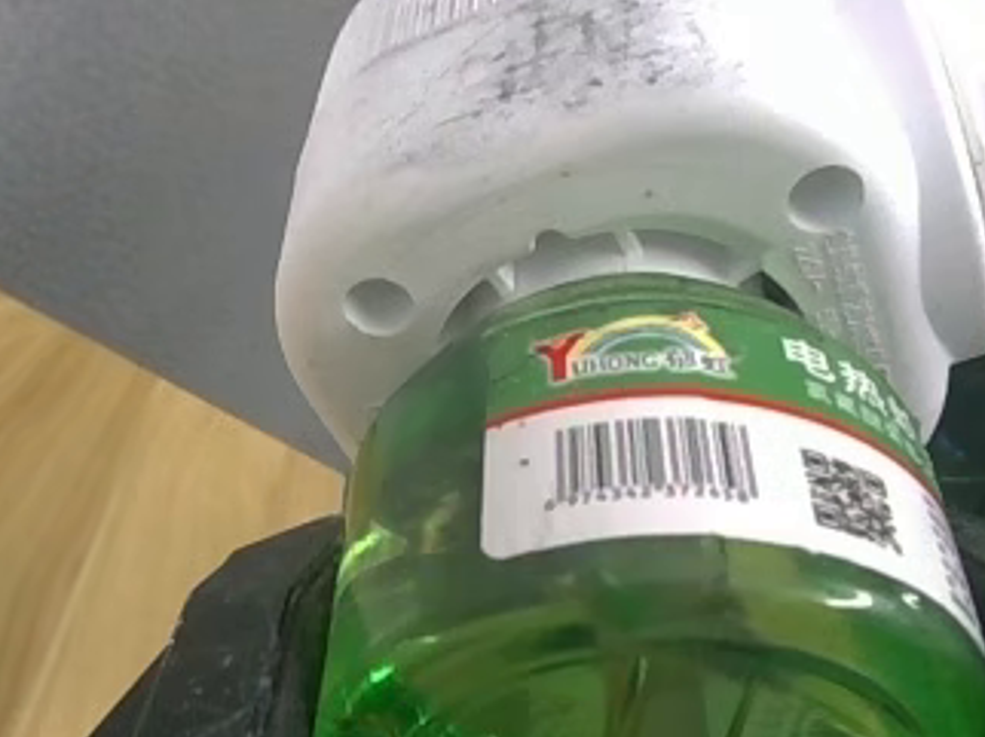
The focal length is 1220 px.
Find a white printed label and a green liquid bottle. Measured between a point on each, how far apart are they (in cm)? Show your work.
White printed label: pixel (640, 463), depth ≈ 6.7 cm
Green liquid bottle: pixel (662, 677), depth ≈ 6.5 cm
Gap across the image ≈ 1.2 cm
Depth gap = 6.7 − 6.5 = 0.2 cm
Straight-line distance = √(gap across the image² + depth gap²) = √(1.2² + 0.2²) = 1.2 cm
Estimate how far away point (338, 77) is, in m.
0.107
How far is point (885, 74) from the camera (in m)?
0.104
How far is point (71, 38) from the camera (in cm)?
70.5
